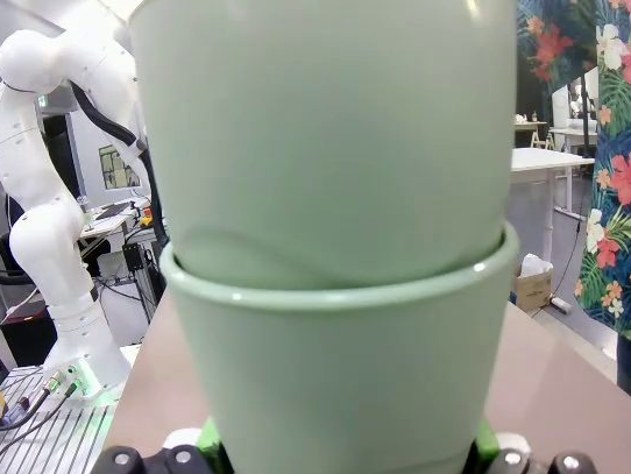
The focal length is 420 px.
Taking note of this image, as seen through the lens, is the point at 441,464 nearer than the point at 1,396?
Yes

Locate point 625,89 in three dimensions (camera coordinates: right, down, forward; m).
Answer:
(0.397, -0.200, 0.410)

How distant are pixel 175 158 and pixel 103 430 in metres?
0.788

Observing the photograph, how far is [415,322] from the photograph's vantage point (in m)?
0.064

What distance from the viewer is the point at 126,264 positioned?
8.364 feet

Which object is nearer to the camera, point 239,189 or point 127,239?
point 239,189

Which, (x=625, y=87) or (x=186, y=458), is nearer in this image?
(x=186, y=458)

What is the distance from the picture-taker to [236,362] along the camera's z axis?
0.071 meters

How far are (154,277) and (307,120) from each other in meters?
2.796

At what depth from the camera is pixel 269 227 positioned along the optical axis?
0.206ft

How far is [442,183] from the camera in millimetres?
62

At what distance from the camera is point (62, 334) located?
73.9 cm

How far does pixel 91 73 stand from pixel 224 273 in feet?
2.553

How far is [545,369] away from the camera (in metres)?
0.439

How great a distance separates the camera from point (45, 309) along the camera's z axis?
6.908 feet

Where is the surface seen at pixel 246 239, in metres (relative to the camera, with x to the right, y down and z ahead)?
(-0.011, 0.000, 0.065)

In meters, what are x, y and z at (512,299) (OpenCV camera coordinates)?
(1.136, 0.349, 2.197)

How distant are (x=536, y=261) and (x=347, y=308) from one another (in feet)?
8.484

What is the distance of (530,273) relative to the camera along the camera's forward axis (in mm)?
2179

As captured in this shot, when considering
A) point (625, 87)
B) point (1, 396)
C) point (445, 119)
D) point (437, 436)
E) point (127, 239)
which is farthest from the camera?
point (127, 239)

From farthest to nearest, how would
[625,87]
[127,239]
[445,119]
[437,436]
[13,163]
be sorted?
[127,239], [13,163], [625,87], [437,436], [445,119]

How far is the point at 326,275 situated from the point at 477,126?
3.4cm

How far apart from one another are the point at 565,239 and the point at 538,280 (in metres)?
1.353
